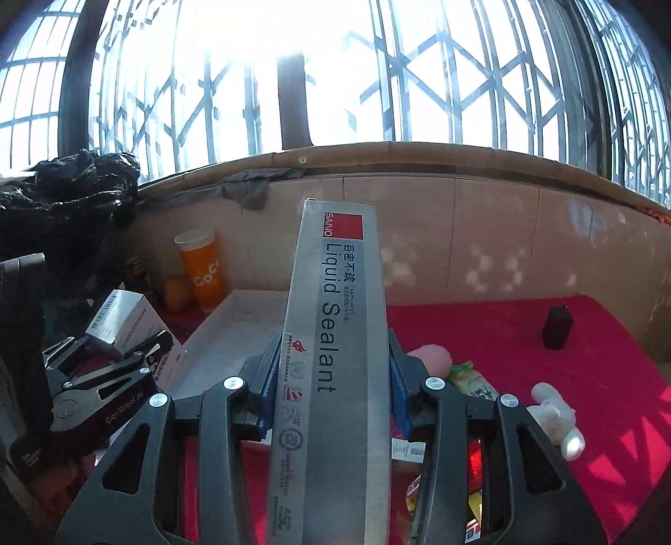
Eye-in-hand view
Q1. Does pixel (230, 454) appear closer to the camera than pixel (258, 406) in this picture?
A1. yes

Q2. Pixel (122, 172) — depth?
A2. 403 mm

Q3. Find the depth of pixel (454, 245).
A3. 442 mm

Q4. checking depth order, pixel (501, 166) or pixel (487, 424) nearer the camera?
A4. pixel (487, 424)

